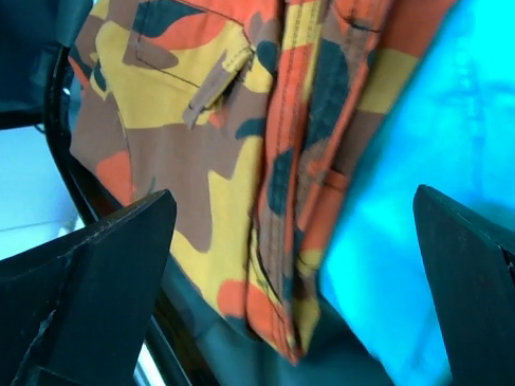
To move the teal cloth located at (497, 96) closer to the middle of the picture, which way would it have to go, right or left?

Left

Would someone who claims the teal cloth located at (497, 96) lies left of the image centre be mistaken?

Yes

